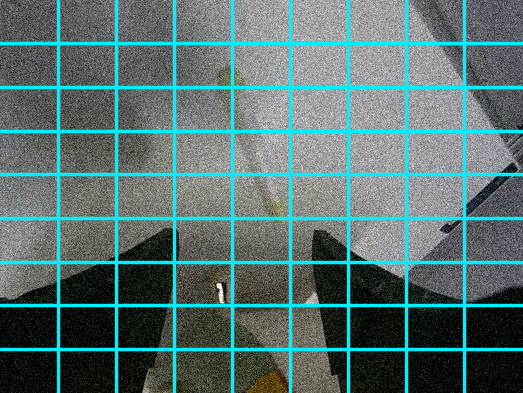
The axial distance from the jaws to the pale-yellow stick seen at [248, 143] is 7 centimeters.
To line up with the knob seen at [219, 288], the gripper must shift left.
